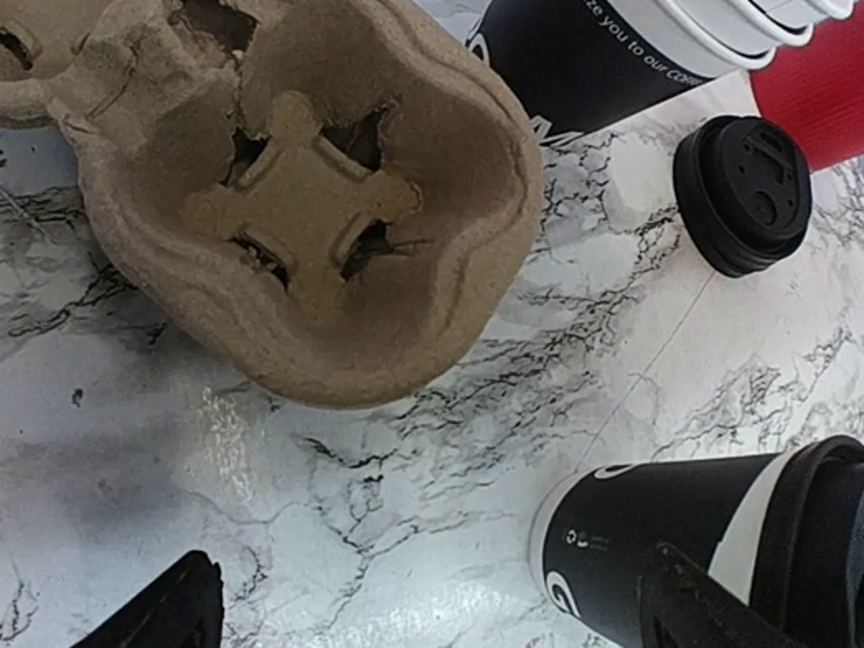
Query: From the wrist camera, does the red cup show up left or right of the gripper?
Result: right
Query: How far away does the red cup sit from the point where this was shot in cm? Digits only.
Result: 28.1
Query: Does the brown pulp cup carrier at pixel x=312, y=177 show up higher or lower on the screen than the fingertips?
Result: Higher.
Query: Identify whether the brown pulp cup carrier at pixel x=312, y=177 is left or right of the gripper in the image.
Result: left
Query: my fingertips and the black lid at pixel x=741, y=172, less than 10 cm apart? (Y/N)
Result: N.
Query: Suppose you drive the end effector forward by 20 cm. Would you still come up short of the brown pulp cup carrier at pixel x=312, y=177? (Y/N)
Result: N.
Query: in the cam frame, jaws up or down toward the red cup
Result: up
